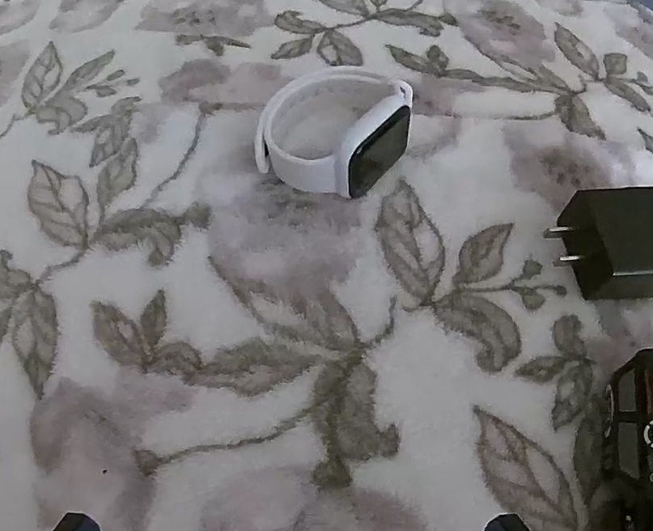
<question>Checking: how far is the black toy car seen at (645, 442) from my camera right now, in meters? Leave out the unit.</question>
<answer>0.131</answer>
<question>How far into the scene is the point at (274, 57), counting from the camera, in meters? Leave out the unit.</question>
<answer>0.232</answer>
<question>At what distance from the camera does the point at (23, 195) appear, in meters? Leave out the unit.</question>
<answer>0.193</answer>
<question>Distance between the black toy car seen at (645, 442) and the point at (23, 195) please
(Unit: meters) Leave out the unit.</question>
<answer>0.261</answer>
<question>Find the distance between the point at (179, 364) and the point at (274, 57). (Unit: meters) Leave out the unit.</question>
<answer>0.157</answer>
